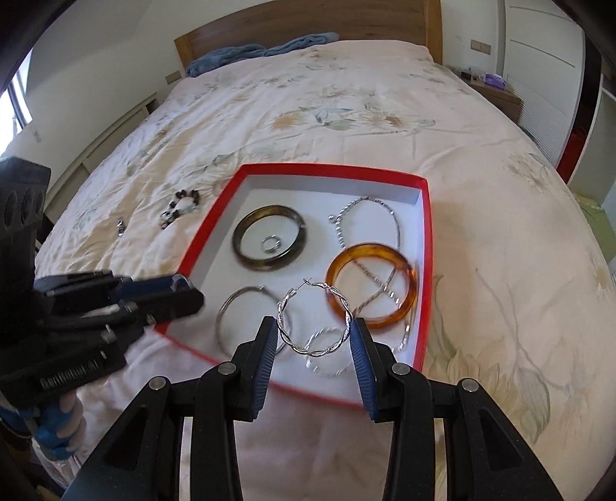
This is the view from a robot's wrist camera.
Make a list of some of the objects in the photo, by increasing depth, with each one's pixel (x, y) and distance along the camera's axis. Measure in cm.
- amber bangle: [382, 252], 20.4 cm
- silver chain necklace: [337, 220], 23.7 cm
- red and white box: [316, 192], 25.9 cm

